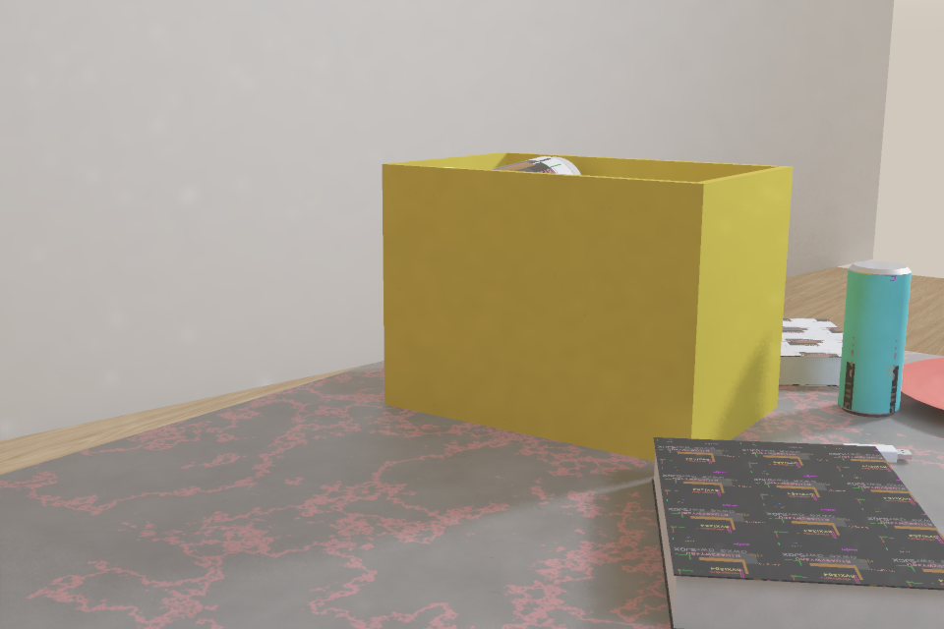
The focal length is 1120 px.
What's the distance to the spot at pixel x=641, y=270 from the camera position?
The depth is 857 mm.

Is the spot at pixel x=438, y=28 nearer than 7000 mm to the camera or not?
yes

Please determine whether the spot at pixel x=521, y=492 is closer to the camera than the can at x=874, y=338.
yes

